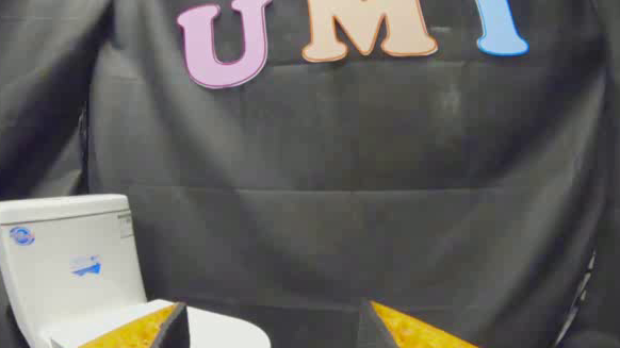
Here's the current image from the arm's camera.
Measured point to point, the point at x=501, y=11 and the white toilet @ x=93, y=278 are 129.6 centimetres apart.
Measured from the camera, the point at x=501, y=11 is 73.7 centimetres away.
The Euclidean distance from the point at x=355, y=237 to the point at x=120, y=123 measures 79.3 centimetres.
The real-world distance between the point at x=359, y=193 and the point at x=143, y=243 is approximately 68.1 centimetres.
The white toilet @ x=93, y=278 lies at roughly 67.5 centimetres from the camera.
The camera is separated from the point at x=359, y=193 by 86.8 centimetres.
